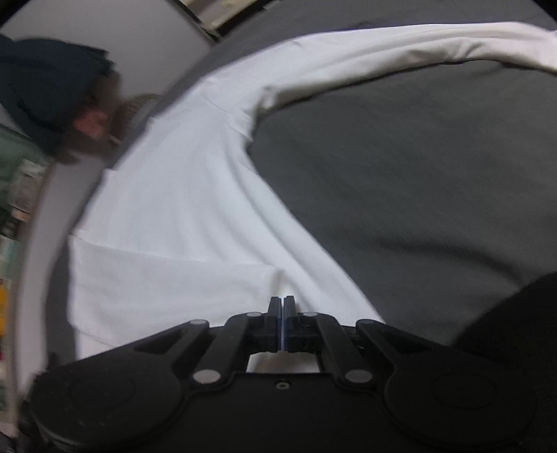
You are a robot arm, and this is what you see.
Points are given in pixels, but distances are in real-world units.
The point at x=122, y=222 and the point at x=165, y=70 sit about one thousand five hundred thirty-two millimetres from each other.
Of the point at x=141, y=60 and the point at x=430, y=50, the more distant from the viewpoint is the point at x=141, y=60.
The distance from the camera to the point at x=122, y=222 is three hundred thirty-three millimetres.
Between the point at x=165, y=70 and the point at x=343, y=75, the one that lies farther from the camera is the point at x=165, y=70.
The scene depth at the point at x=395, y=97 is one hundred sixty-eight millimetres.
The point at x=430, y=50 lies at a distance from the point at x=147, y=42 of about one thousand seven hundred four millimetres.
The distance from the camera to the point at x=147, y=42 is one thousand sixty-one millimetres.
